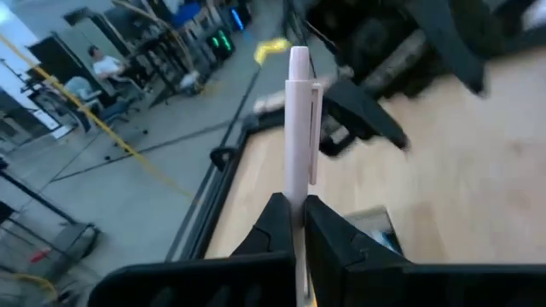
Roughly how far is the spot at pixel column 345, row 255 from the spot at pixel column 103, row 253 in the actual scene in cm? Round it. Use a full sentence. The actual distance between the spot at pixel column 345, row 255 and the spot at pixel column 103, row 253 is close to 255 cm.
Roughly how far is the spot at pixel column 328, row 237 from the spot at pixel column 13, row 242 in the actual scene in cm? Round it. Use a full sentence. The actual distance between the spot at pixel column 328, row 237 and the spot at pixel column 13, row 242 is close to 327 cm.
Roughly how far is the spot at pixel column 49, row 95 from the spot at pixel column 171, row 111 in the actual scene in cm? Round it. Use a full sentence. The actual distance between the spot at pixel column 49, row 95 and the spot at pixel column 171, row 111 is close to 140 cm.
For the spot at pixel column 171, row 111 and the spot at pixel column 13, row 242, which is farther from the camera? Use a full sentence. When the spot at pixel column 171, row 111 and the spot at pixel column 13, row 242 are compared by camera distance, the farther is the spot at pixel column 171, row 111.
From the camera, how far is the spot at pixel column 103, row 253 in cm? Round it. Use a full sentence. From the viewpoint of this photo, the spot at pixel column 103, row 253 is 210 cm away.
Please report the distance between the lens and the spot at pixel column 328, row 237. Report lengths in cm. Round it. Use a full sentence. In camera coordinates, the spot at pixel column 328, row 237 has a depth of 7 cm.
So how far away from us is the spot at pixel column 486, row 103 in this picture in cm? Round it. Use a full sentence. From where the picture was taken, the spot at pixel column 486, row 103 is about 42 cm away.
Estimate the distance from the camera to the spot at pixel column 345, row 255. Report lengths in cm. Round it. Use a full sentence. The photo places the spot at pixel column 345, row 255 at a depth of 6 cm.
